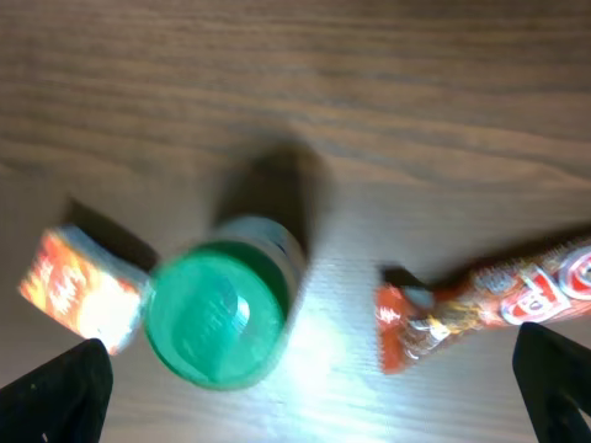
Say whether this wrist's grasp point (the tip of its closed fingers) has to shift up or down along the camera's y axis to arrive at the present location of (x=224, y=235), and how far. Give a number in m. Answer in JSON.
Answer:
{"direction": "up", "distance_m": 0.027}

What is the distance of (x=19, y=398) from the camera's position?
0.07m

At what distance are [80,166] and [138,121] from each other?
0.05 metres

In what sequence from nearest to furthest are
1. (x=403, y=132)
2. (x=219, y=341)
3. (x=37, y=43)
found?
(x=219, y=341) → (x=403, y=132) → (x=37, y=43)

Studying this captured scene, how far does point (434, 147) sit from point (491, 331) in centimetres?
11.8

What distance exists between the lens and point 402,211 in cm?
23.3

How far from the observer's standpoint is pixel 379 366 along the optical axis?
0.26 m

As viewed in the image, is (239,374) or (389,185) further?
(389,185)

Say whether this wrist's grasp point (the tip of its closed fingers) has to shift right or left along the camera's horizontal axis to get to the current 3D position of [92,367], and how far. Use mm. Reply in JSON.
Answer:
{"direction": "left", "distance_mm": 47}

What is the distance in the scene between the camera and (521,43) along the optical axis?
20.5cm

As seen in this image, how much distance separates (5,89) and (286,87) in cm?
18.4

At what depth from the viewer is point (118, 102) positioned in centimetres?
24.7

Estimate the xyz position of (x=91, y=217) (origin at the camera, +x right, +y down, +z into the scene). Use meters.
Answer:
(-0.135, -0.003, 0.267)

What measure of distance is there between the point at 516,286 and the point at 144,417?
0.879 ft

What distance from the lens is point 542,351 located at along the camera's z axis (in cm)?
8.3

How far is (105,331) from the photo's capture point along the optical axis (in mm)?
245

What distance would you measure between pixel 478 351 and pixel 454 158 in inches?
4.74

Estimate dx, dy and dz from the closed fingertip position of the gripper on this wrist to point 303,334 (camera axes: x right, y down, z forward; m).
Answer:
(0.004, 0.039, 0.165)

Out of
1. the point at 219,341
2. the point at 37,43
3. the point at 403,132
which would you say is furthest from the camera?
the point at 37,43

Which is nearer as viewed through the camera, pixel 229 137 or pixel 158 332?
pixel 158 332

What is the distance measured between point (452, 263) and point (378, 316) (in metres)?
0.05

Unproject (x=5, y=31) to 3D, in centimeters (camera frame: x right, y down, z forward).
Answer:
(-18.1, -11.9, 25.0)

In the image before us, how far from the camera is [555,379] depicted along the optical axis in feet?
0.26

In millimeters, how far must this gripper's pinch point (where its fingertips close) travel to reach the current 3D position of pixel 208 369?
89

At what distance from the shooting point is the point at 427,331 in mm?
221

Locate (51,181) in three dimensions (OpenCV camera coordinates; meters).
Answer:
(-0.162, -0.027, 0.266)
